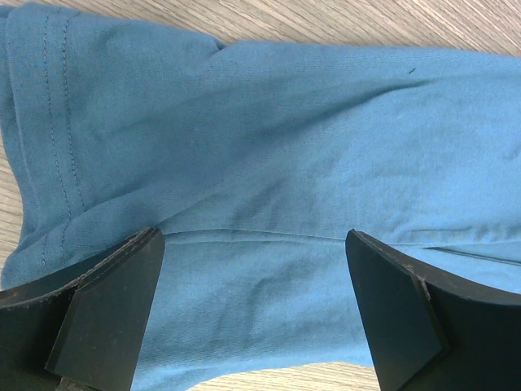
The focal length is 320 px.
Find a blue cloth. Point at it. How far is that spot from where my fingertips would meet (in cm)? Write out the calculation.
Where the fingertips would meet: at (254, 236), depth ~ 14.9 cm
Blue cloth: at (256, 150), depth ~ 17.0 cm
Ahead = object depth - fingertip depth = 17.0 - 14.9 = 2.1 cm
Right of the fingertips ~ 0.1 cm
Down from the fingertips ~ -4.3 cm
Distance = sqrt(ahead**2 + right**2 + down**2) = sqrt(2.1**2 + 0.1**2 + (-4.3)**2) = 4.8 cm
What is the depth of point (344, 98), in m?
0.18
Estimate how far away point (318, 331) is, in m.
0.20
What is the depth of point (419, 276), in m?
0.09
